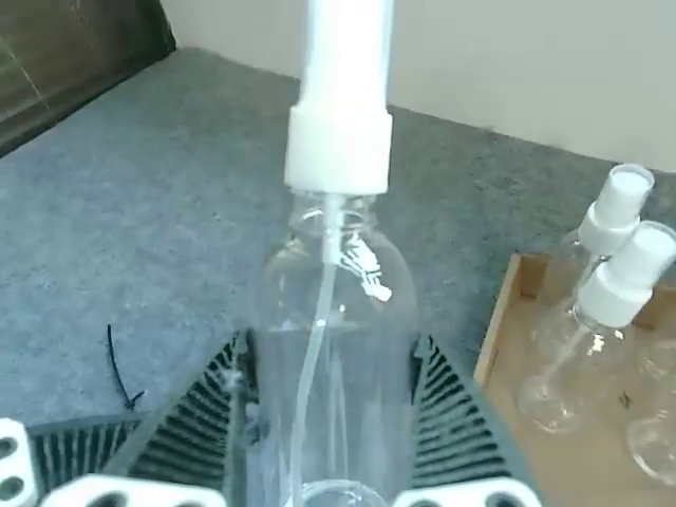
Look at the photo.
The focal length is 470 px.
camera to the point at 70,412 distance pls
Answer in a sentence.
Relative to the camera, the point at 70,412 sits at a depth of 325mm.
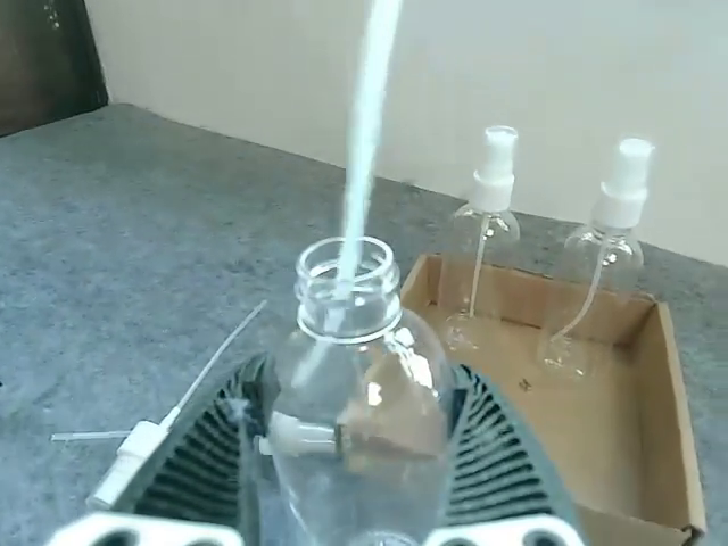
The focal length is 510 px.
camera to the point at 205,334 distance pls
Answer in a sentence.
Relative to the camera, the point at 205,334 sits at a depth of 336mm.
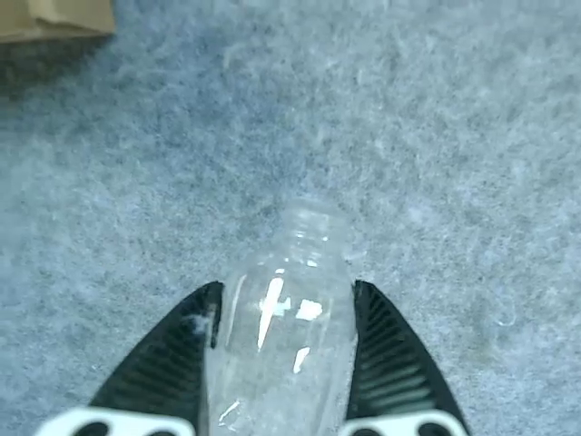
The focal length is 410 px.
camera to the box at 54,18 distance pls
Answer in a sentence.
Relative to the camera, the box at 54,18 sits at a depth of 98mm.
